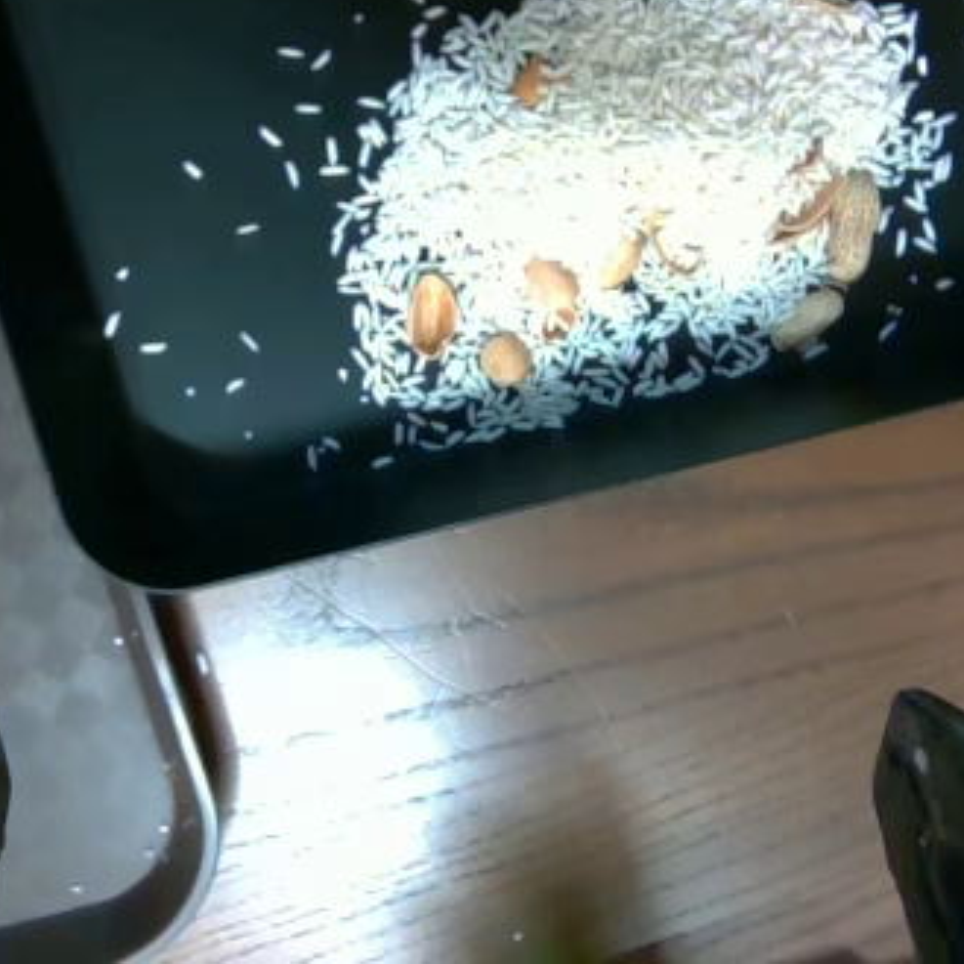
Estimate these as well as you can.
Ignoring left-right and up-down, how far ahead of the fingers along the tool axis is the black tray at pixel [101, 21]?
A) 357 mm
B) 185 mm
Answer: B) 185 mm
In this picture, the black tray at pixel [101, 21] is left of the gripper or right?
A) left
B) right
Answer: A) left
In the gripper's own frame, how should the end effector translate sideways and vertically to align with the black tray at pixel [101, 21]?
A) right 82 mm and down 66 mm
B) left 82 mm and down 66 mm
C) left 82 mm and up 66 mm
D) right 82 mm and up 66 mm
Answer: C) left 82 mm and up 66 mm
